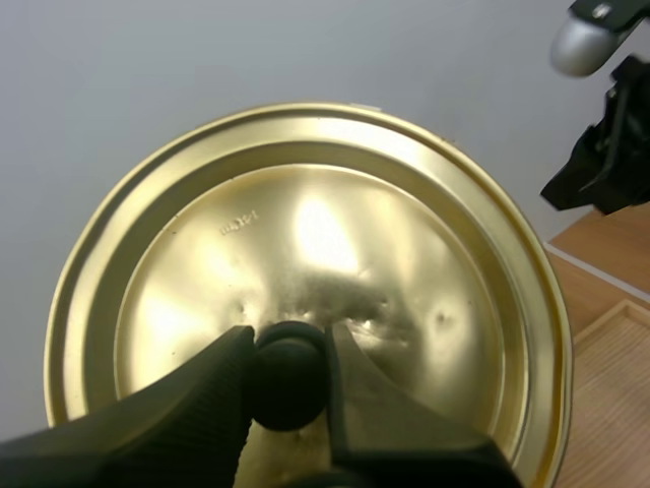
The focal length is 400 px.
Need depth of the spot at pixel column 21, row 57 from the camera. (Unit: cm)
25.6 centimetres
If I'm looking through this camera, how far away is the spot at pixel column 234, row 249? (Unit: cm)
14.3 centimetres
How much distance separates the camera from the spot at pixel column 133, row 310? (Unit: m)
0.144 metres
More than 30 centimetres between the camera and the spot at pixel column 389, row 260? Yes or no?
no
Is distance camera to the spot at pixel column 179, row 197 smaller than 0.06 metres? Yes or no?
no
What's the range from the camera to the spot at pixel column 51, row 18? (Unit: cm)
25.5 centimetres
